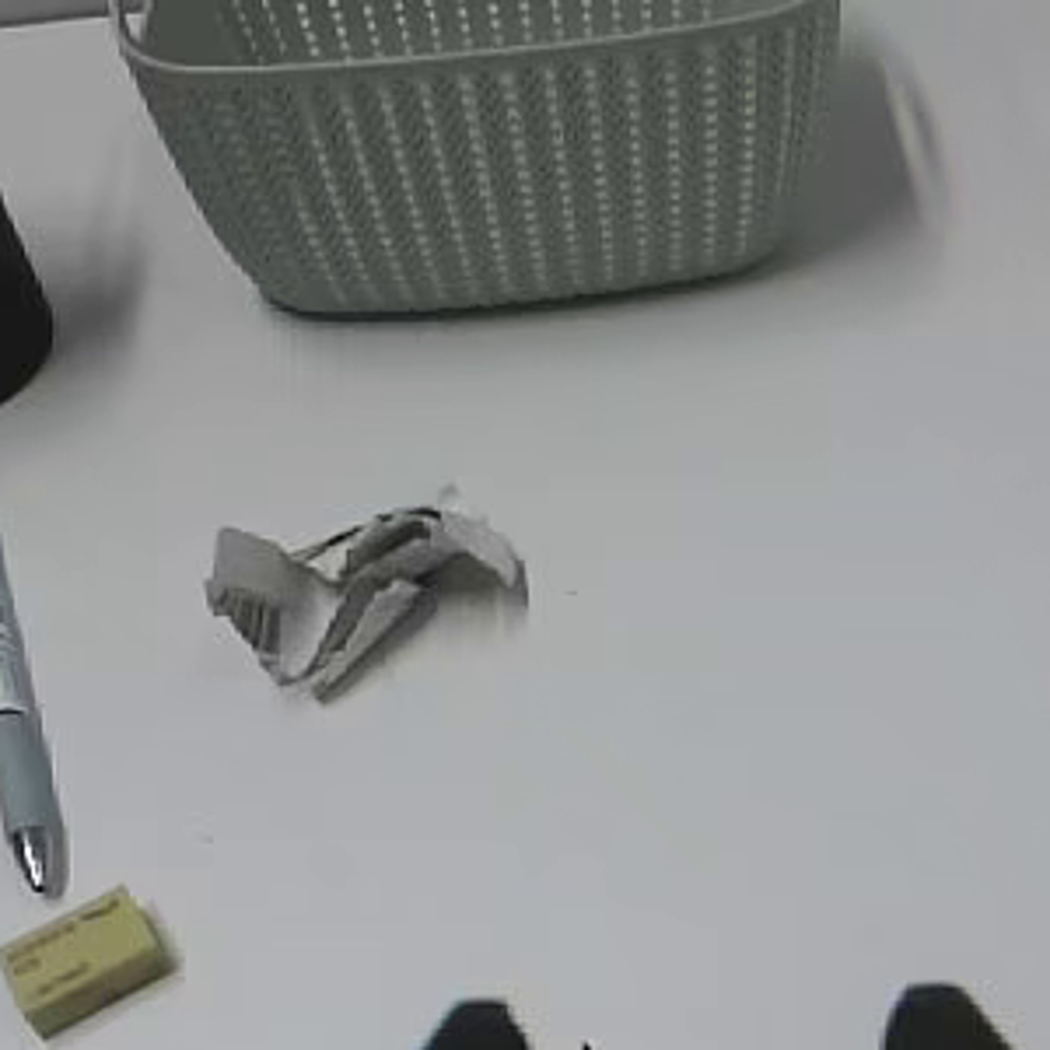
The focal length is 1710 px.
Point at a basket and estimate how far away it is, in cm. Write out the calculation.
Position in the image: (386, 155)
Edge pixels: (173, 157), (810, 157)
Apparent span = 810 - 173 = 637 px
True span ≈ 17.8 cm
Depth = focal length * true span / apparent span = 1710 * 17.8 / 637 = 47.8 cm
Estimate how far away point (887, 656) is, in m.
0.43
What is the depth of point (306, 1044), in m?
0.38
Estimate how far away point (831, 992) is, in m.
0.38
